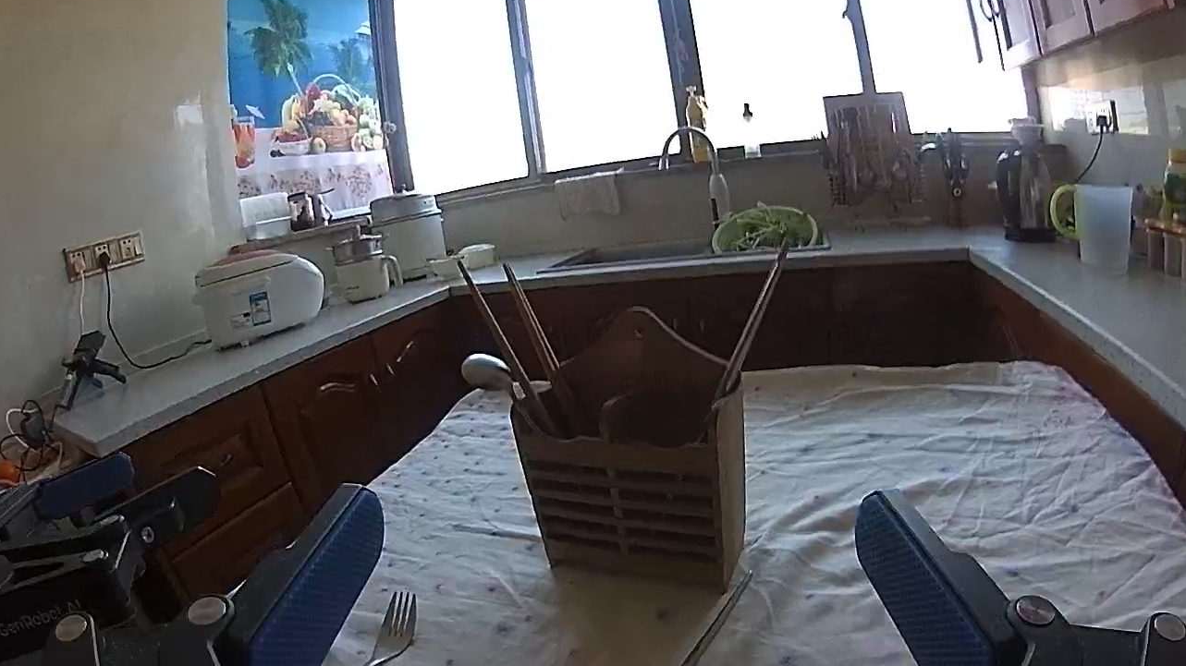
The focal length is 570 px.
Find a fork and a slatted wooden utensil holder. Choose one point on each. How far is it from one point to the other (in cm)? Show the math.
Fork: at (396, 635), depth ≈ 33.7 cm
Slatted wooden utensil holder: at (627, 505), depth ≈ 36.6 cm
Gap across the image ≈ 19.0 cm
Depth gap = 36.6 − 33.7 = 2.9 cm
Distance = √(gap across the image² + depth gap²) = √(19.0² + 2.9²) = 19.2 cm
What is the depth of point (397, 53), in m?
2.288
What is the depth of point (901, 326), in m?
1.247
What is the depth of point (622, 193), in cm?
194.8
